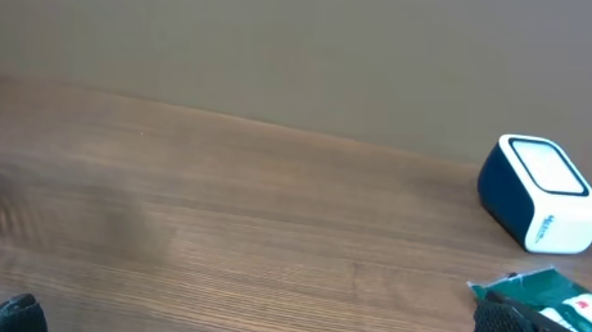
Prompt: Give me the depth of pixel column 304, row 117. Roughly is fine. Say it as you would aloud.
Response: Twenty-five inches

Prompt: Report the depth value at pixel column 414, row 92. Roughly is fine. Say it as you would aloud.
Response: Twenty-four inches

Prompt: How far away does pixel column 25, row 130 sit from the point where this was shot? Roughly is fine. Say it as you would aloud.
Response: Eighteen inches

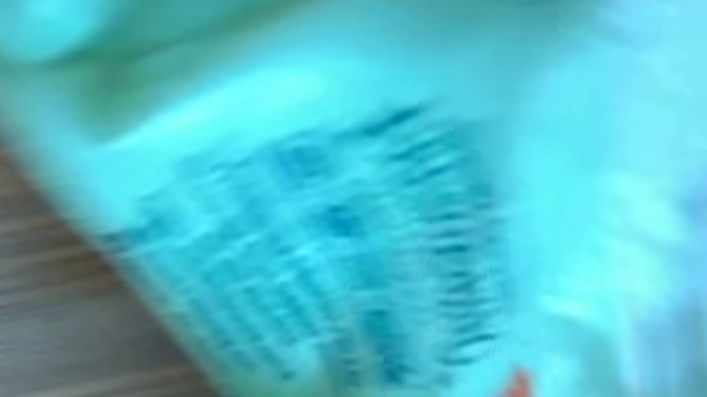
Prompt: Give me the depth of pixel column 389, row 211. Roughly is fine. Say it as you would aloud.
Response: Three inches

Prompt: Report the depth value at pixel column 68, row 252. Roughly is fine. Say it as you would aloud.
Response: Three inches

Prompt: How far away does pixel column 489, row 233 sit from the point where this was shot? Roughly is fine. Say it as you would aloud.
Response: Three inches

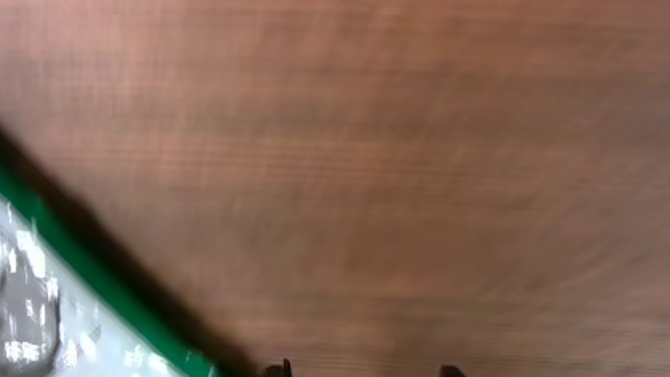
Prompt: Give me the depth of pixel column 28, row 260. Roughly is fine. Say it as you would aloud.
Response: Five inches

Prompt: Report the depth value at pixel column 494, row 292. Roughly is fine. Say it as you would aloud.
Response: Five inches

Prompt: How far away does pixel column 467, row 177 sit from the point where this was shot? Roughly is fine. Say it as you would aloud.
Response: Four inches

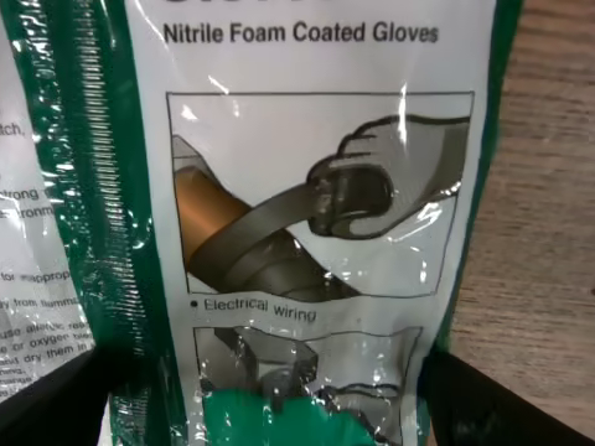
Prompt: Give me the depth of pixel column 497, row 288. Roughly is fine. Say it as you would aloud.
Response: Four inches

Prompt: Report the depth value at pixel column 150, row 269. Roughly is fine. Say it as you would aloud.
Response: Three inches

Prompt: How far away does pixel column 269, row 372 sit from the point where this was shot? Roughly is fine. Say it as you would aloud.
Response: Four inches

